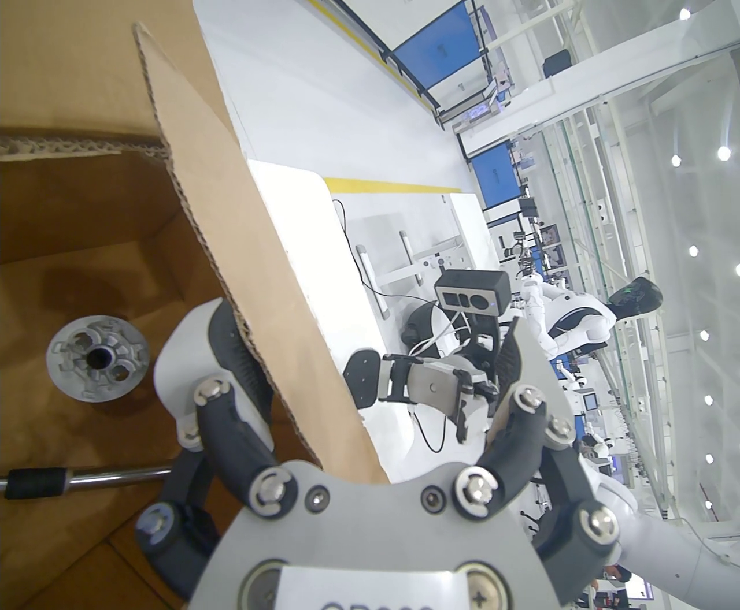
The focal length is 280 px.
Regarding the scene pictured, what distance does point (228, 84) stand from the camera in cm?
118.0

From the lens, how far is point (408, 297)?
2194 millimetres

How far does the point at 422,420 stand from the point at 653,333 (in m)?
7.71

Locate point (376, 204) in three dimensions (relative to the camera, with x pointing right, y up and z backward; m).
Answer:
(-0.005, 0.803, -2.184)

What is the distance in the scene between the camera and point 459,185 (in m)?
5.54

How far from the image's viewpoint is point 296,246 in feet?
1.48

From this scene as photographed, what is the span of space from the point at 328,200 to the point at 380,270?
140.5 centimetres

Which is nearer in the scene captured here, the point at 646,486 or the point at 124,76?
the point at 124,76

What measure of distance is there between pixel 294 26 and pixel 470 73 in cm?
399.9

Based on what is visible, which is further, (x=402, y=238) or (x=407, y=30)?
(x=407, y=30)

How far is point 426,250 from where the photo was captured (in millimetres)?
2784

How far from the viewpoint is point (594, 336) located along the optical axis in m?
1.44

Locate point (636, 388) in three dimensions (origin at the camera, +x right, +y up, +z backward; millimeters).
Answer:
(6364, -2059, -6415)

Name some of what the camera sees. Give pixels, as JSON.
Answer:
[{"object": "dull silver disc", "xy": [95, 363]}, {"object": "chrome rod", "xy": [109, 475]}]

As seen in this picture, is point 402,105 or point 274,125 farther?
point 402,105

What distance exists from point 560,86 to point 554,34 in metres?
1.61

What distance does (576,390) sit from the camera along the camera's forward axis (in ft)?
17.34

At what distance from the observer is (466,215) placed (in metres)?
1.52
